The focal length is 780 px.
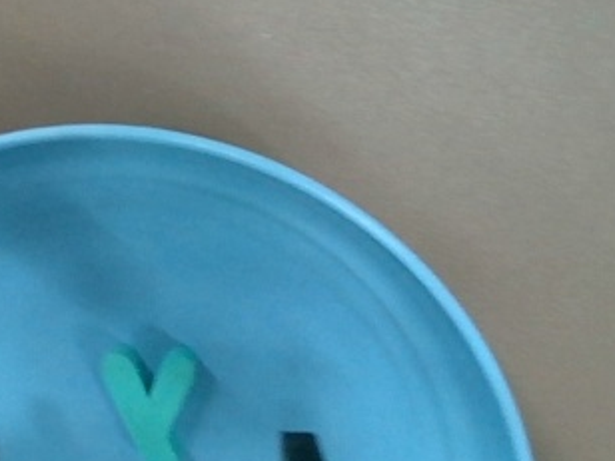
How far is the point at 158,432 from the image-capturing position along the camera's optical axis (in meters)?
0.19

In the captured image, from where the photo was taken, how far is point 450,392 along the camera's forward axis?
19.1 cm

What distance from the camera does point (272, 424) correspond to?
0.657 ft

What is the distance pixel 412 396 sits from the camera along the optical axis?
0.20 m

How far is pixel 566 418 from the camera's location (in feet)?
0.69

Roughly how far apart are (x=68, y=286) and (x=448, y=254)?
3.72 inches

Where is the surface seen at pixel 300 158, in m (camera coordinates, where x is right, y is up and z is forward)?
(-0.002, 0.018, 0.192)

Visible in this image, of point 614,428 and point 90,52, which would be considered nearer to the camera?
point 90,52

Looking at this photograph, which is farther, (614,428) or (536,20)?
(614,428)

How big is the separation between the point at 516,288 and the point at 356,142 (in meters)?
0.05

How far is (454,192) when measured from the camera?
0.20 meters

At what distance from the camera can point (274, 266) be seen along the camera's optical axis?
189 millimetres

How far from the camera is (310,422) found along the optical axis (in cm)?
20.0

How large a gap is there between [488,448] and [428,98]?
8.2 cm

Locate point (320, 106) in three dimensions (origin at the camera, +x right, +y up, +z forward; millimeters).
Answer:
(3, 30, 189)

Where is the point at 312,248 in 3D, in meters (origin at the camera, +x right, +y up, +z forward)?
(0.001, -0.004, 0.186)

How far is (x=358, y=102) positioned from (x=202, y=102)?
3.8 centimetres

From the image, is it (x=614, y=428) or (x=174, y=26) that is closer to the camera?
(x=174, y=26)

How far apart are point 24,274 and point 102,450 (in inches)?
2.00

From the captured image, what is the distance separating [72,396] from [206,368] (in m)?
0.04

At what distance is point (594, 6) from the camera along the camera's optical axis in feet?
0.62
